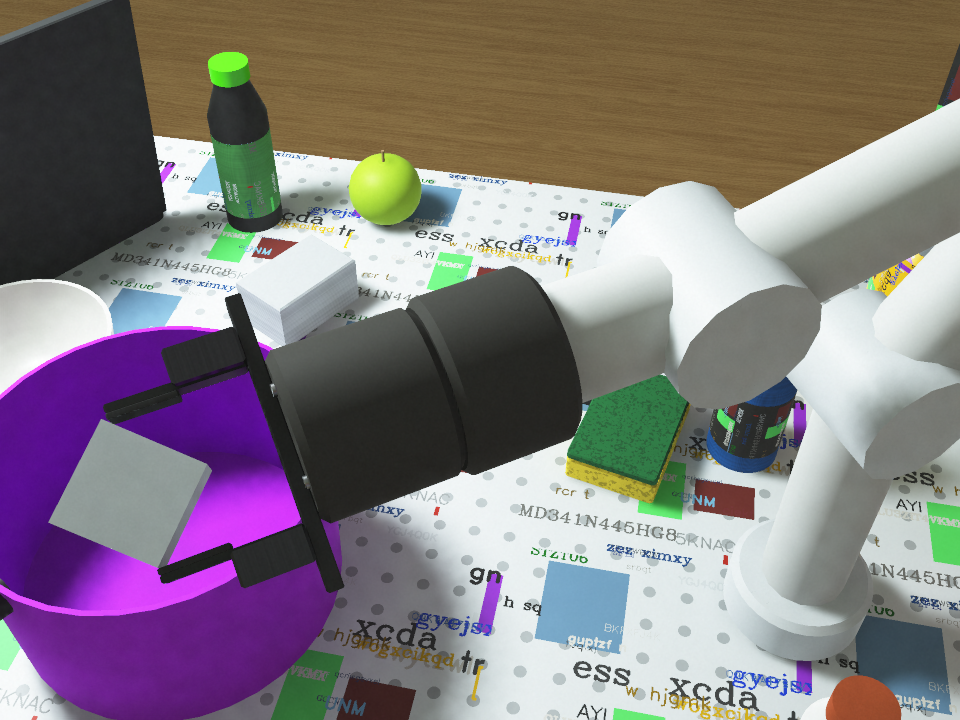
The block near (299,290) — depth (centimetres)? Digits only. 77.4
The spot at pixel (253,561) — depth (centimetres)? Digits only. 35.5
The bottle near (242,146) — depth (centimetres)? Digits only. 82.7
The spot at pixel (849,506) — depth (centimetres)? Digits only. 53.1
